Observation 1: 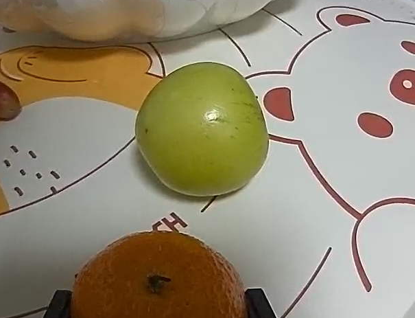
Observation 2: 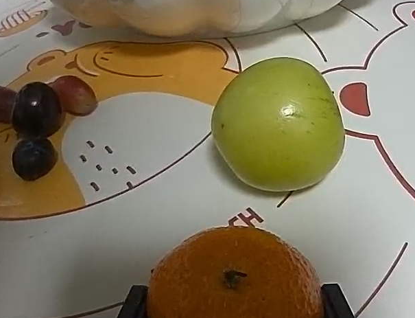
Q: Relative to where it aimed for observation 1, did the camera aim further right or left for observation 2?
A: left
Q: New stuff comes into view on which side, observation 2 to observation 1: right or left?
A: right
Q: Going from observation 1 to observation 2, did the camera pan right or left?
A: left
